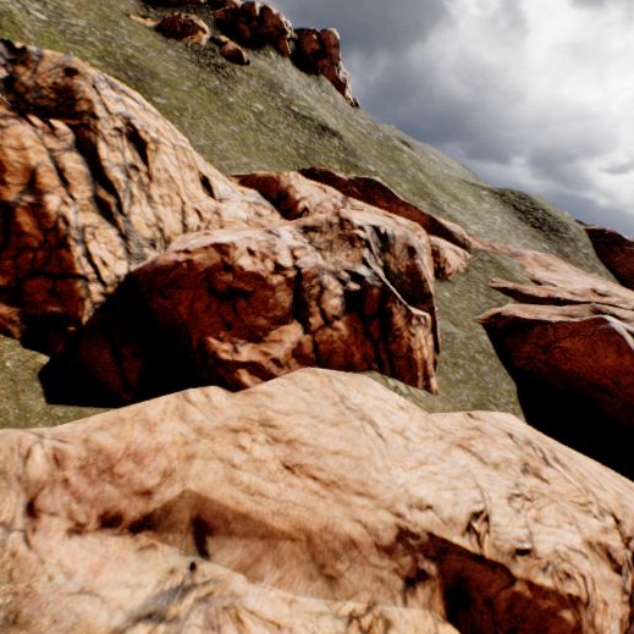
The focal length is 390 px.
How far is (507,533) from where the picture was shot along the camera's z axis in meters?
10.7

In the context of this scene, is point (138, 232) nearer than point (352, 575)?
No

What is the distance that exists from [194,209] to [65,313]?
8642 millimetres

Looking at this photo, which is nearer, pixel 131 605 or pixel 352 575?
pixel 131 605

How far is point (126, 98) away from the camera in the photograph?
60.1 feet

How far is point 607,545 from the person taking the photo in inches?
468

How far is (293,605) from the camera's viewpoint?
30.0 feet

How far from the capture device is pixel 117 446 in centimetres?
1070

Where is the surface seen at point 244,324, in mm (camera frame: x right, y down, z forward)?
(-2679, 265, 14851)

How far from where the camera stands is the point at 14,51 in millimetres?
16501

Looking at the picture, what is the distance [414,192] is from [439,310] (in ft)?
78.4

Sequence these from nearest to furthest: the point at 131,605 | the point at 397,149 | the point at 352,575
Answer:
the point at 131,605, the point at 352,575, the point at 397,149

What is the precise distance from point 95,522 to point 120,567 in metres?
1.43

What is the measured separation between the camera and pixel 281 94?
1992 inches

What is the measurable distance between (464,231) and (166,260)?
3654cm

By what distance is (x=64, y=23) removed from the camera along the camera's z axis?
38009mm

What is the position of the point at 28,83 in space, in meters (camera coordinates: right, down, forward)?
(-11.43, -9.30, 16.11)

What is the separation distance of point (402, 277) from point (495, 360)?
9985 mm

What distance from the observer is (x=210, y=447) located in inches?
432

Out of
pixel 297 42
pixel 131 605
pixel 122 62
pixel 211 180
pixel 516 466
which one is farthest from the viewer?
pixel 297 42

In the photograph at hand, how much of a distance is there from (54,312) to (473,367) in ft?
69.6

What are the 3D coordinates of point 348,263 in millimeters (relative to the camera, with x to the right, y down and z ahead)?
(1458, -2418, 17446)

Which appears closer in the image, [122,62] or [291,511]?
[291,511]
